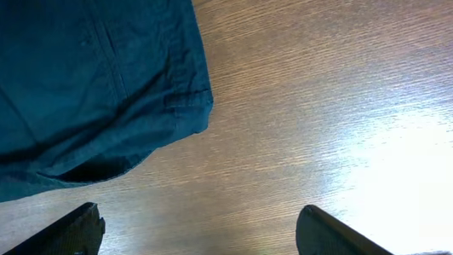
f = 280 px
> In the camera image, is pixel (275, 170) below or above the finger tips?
above
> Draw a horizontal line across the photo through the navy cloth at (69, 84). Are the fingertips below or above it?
below
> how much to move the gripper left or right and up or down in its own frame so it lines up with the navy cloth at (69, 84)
left 0.144 m; down 0.023 m
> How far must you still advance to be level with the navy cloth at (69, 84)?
0.219 m
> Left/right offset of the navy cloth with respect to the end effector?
left 0.144 m
